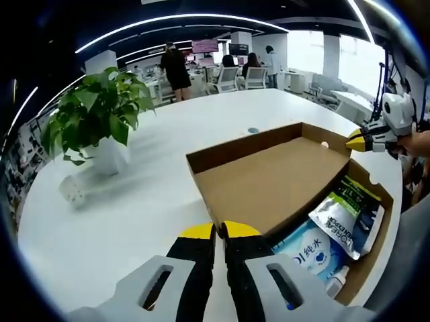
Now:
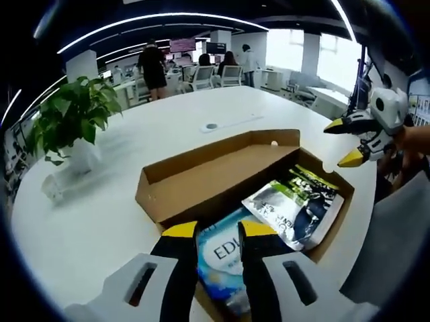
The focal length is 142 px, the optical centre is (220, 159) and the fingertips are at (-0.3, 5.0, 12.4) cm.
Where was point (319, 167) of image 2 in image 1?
[366, 179]
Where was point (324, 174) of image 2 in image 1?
[370, 186]
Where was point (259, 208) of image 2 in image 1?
[324, 220]
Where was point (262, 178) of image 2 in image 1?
[325, 190]
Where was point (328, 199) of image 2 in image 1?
[374, 210]
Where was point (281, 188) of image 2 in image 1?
[339, 199]
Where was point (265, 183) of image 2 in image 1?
[326, 195]
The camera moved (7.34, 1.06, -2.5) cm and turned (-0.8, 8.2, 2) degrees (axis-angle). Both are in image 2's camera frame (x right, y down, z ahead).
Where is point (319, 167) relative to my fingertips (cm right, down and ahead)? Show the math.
In image 1: (366, 179)
Lens distortion: too large to triangulate
Depth ≈ 23.1 cm
Right of the camera ≈ 19.6 cm
Down from the camera ≈ 1.5 cm
From the fingertips = (right, down, depth) - fingertips = (19.6, 1.5, 23.1) - (-0.3, 5.0, 12.4) = (19.9, -3.5, 10.7) cm
Between the fingers? no
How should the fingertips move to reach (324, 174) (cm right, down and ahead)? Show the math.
In image 1: (370, 186)
Lens distortion: too large to triangulate
Depth ≈ 22.3 cm
Right of the camera ≈ 20.6 cm
Down from the camera ≈ 2.9 cm
From the fingertips = (right, down, depth) - fingertips = (20.6, 2.9, 22.3) - (-0.3, 5.0, 12.4) = (20.9, -2.1, 9.9) cm
Between the fingers? no
